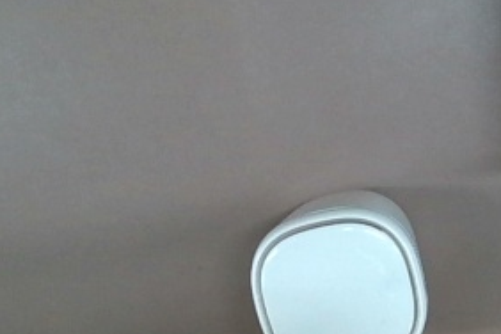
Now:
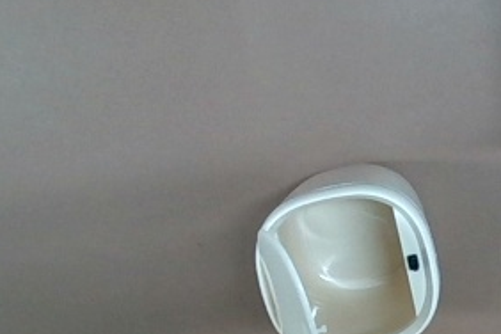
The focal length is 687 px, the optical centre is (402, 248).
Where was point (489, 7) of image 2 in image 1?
[474, 41]
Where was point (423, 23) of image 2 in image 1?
[412, 57]
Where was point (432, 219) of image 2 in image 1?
[422, 242]
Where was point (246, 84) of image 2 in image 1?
[244, 115]
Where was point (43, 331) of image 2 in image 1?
out of view
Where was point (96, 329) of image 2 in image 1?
out of view
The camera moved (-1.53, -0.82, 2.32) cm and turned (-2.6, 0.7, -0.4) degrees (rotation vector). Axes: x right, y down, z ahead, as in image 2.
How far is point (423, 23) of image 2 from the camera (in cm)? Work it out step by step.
In image 1: (412, 57)
Lens distortion: small
With the camera's turn undone = (412, 57) rotated by (2.6, -0.7, 0.4) degrees = (405, 23)
Shift in x = 405 − 423 = -18 px
Pixels from centre = 405 − 402 = 3 px
Depth = (focal length × move right − pixels from centre × move ahead) / shift = (687 × (-1.53) − 3 × 2.32) / (-18) = (-1051.11 − 6.96) / (-18) = -1058.07 / (-18) = 58.8 cm
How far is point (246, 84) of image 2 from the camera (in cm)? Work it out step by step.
In image 1: (244, 115)
Lens distortion: small
With the camera's turn undone = (244, 115) rotated by (2.6, -0.7, 0.4) degrees = (235, 81)
Shift in x = 235 − 246 = -11 px
Pixels from centre = 235 − 402 = -167 px
Depth = (focal length × move right − pixels from centre × move ahead) / shift = (687 × (-1.53) − (-167) × 2.32) / (-11) = (-1051.11 − (-387.44)) / (-11) = -663.67 / (-11) = 60.3 cm
